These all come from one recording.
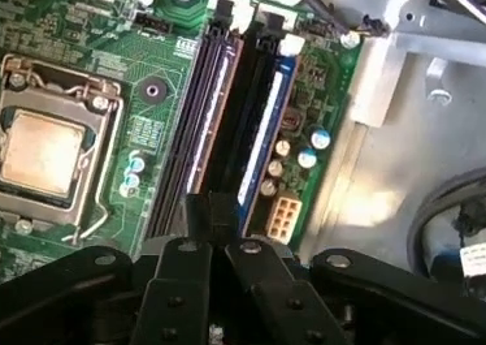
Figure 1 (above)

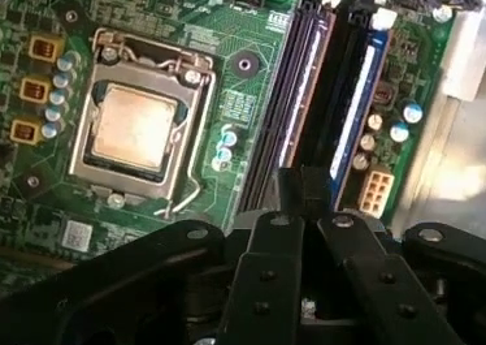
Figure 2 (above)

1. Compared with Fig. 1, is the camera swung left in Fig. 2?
yes
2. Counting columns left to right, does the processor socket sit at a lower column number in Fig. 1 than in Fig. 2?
yes
